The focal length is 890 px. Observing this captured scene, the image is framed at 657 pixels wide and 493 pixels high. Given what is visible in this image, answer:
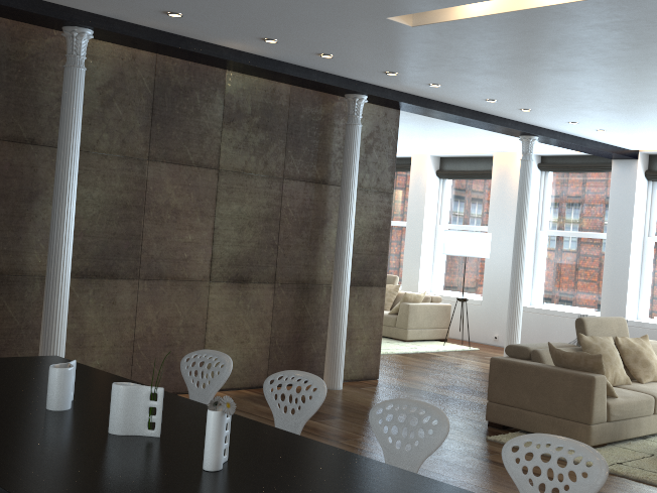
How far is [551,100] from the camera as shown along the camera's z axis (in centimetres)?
870

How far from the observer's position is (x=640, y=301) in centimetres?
1244

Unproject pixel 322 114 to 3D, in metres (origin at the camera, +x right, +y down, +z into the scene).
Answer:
(-0.05, -1.31, 8.83)

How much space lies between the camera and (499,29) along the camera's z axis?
20.0ft

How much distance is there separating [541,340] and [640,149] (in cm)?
316

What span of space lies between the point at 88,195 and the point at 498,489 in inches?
154

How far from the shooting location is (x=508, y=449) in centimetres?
328

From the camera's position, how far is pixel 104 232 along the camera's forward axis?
7307 millimetres

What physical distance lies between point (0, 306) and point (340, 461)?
177 inches

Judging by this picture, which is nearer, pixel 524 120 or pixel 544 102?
pixel 544 102

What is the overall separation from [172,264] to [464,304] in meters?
7.49

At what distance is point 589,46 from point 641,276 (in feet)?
22.5

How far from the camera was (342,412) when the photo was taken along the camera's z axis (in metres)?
7.63

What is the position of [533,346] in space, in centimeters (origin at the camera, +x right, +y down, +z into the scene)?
(175, 85, 757)

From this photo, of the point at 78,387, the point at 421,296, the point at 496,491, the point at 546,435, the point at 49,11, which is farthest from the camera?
the point at 421,296

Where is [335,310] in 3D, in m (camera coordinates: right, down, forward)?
(0.07, 0.62, 8.75)

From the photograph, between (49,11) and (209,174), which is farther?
(209,174)

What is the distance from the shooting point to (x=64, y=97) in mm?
6746

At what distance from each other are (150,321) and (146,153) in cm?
142

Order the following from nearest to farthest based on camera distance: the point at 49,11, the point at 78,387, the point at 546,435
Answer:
the point at 546,435 → the point at 78,387 → the point at 49,11

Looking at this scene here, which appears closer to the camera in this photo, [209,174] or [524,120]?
[209,174]

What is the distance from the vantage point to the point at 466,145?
43.3ft

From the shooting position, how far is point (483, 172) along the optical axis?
568 inches
